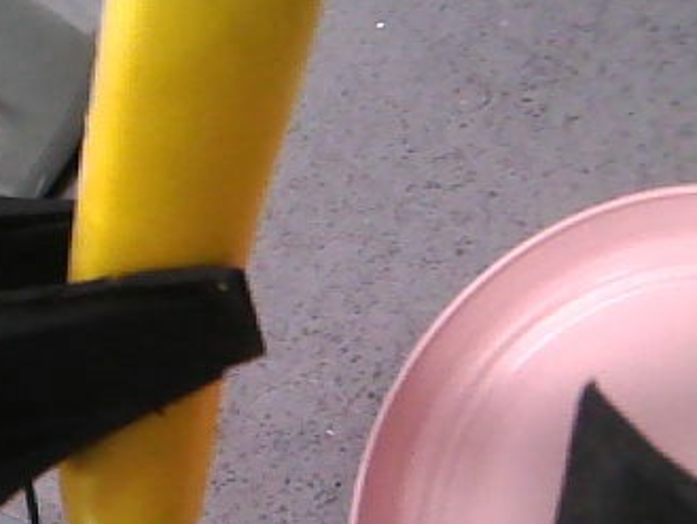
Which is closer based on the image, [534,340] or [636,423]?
[636,423]

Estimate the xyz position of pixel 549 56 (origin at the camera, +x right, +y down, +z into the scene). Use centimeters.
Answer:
(9.2, -9.5, 49.4)

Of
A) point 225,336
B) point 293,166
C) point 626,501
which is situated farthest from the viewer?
point 293,166

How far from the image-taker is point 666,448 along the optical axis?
13.30 inches

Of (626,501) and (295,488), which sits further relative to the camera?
(295,488)

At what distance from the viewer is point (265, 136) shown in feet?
0.650

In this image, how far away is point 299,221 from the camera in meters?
0.572

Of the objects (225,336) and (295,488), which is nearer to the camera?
(225,336)

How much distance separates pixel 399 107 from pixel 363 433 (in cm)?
19.7

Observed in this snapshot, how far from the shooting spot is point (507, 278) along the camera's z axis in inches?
15.44

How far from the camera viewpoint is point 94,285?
0.687 feet

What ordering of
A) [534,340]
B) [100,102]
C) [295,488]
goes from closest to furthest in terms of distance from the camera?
[100,102] → [534,340] → [295,488]

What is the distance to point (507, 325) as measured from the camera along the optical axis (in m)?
0.392

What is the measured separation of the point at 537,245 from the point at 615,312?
1.37 inches

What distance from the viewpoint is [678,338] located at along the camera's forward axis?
353 mm

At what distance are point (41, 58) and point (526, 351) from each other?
54.0 centimetres

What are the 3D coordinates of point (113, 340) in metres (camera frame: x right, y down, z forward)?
(-0.047, 0.016, 0.206)

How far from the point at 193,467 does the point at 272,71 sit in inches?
3.67

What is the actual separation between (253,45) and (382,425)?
0.769 feet

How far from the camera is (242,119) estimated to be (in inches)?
7.50

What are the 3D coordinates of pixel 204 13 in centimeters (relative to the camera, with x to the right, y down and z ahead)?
(-2.4, -4.2, 17.2)

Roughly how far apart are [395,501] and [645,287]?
0.113m

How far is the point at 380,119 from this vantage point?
22.43 inches
